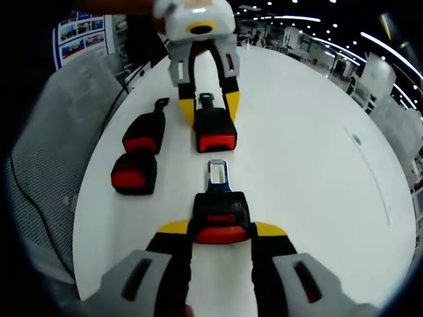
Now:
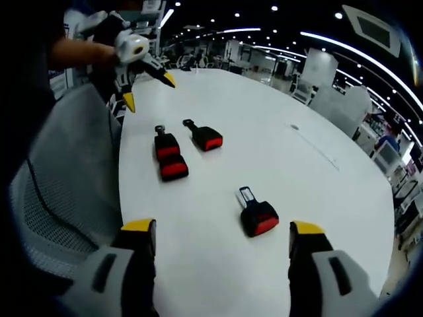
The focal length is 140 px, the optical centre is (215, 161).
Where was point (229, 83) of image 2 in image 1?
[282, 64]
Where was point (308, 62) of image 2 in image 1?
[367, 67]
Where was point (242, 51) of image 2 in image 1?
[302, 40]
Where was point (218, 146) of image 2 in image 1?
[227, 148]
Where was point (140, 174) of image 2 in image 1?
[104, 169]
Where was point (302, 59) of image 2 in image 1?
[361, 62]
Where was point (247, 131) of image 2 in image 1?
[292, 130]
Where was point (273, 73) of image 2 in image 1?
[331, 70]
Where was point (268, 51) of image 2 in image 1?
[327, 46]
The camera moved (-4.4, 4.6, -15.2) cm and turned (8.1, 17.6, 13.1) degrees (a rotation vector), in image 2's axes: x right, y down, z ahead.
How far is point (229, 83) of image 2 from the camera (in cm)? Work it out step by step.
In image 1: (282, 64)
Lens distortion: too large to triangulate
Depth ≈ 93.3 cm
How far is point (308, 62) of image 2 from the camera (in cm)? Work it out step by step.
In image 1: (367, 67)
Lens distortion: too large to triangulate
Depth ≈ 301.9 cm
